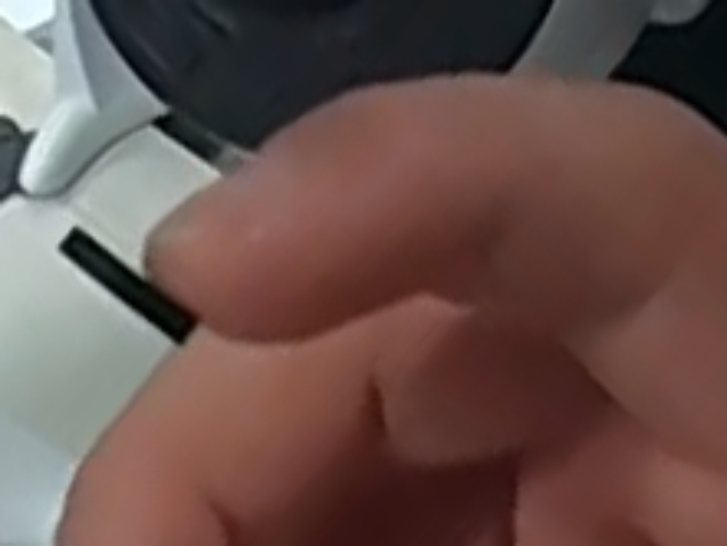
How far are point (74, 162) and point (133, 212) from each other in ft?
0.06

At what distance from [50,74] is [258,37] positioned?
0.297 feet

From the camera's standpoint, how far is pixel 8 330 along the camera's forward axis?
1.260 feet

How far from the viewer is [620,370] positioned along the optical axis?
144 millimetres

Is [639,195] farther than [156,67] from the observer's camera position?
No

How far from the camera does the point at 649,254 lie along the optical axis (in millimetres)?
135

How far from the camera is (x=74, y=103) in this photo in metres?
0.41

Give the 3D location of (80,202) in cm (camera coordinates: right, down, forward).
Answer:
(-5.8, -1.5, 40.0)

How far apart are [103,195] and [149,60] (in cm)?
4.9

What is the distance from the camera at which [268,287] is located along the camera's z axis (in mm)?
123

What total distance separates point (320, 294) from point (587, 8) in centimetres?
21.6

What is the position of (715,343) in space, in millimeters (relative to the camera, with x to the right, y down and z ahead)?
(25, 5, 142)

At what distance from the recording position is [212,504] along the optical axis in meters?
0.15

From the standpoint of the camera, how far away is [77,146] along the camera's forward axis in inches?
15.97

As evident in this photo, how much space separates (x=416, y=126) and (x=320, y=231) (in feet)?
0.04

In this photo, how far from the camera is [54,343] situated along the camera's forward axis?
387mm

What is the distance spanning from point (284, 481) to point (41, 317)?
9.53 inches

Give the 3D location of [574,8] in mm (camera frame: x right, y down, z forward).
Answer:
(35, -44, 331)

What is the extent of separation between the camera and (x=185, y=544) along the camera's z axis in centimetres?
15.0
